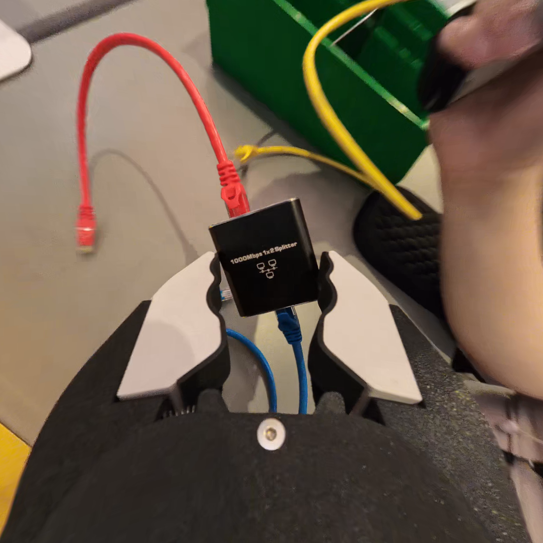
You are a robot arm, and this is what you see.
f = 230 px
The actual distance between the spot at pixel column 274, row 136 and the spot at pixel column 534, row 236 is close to 28 cm.
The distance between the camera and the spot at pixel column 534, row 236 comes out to 20 cm.
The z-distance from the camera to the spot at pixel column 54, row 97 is 24 cm.
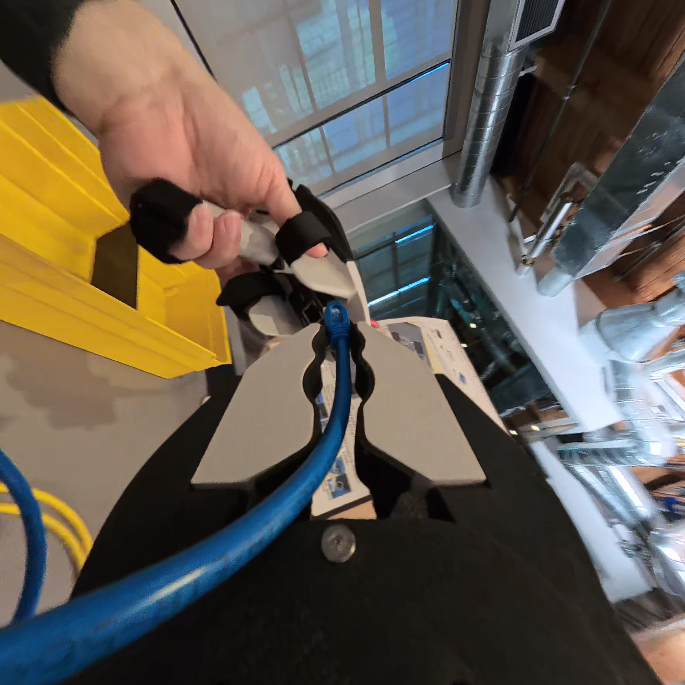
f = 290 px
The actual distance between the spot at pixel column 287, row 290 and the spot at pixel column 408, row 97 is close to 359 cm.
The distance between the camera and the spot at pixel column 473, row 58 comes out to 264 cm.
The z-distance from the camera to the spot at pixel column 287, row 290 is 23 cm.
